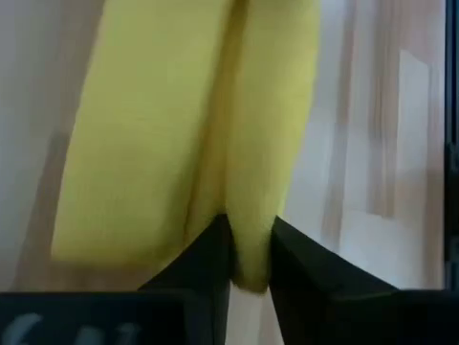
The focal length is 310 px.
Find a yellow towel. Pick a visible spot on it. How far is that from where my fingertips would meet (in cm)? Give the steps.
Where the fingertips would meet: at (244, 230), depth ≈ 11.0 cm
Yellow towel: at (190, 120), depth ≈ 10.7 cm
Forward = object depth - fingertip depth = 10.7 - 11.0 = -0.3 cm
Right of the fingertips ≈ -1.9 cm
Down from the fingertips ≈ -3.8 cm
Total distance = √(forward² + right² + down²) = √((-0.3)² + (-1.9)² + (-3.8)²) = 4.3 cm
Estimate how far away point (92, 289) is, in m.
0.096
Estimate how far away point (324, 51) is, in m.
0.153
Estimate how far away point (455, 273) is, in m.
0.196
